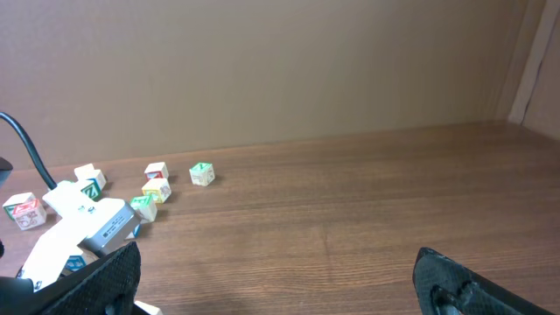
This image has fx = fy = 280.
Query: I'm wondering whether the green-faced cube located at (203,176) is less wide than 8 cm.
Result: yep
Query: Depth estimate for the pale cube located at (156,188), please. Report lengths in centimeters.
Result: 44.7 cm, roughly.
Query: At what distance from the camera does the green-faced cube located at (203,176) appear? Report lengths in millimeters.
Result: 487 mm.
